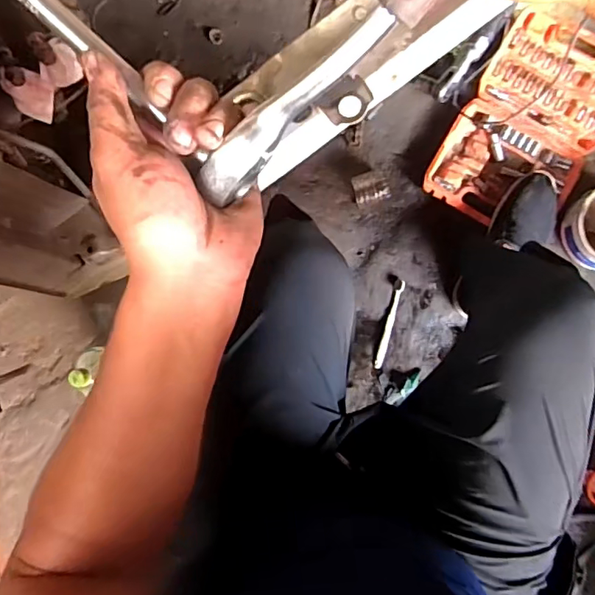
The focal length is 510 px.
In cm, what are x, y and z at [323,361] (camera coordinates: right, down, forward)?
(2.9, 6.8, 53.8)

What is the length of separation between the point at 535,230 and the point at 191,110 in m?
0.792

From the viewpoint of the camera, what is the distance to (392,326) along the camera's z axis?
3.337 feet

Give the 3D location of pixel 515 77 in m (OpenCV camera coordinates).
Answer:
(0.408, -0.407, 0.957)

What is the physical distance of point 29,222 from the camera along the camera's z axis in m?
0.494

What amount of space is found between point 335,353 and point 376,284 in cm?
49.3

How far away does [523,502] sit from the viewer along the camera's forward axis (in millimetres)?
463

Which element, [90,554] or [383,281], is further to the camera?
[383,281]

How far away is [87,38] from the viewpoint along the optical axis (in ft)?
0.990

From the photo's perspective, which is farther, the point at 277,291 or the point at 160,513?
the point at 277,291

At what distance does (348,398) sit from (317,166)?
0.471 m

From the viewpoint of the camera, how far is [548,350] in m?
0.449

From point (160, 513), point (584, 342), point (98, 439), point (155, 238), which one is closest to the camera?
point (155, 238)

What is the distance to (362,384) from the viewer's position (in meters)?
1.031

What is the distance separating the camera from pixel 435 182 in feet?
3.206

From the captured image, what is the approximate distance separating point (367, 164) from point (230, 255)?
79.2 centimetres

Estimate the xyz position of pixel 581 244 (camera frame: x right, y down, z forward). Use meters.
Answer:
(0.511, -0.095, 0.902)

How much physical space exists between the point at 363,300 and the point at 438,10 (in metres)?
0.592

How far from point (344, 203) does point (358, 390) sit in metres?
0.381

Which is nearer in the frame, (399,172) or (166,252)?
(166,252)

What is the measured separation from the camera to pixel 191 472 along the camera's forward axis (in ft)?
1.225

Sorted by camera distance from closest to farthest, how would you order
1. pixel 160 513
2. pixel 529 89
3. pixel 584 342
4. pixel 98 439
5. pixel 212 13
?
1. pixel 98 439
2. pixel 160 513
3. pixel 584 342
4. pixel 529 89
5. pixel 212 13

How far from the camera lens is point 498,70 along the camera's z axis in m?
0.961
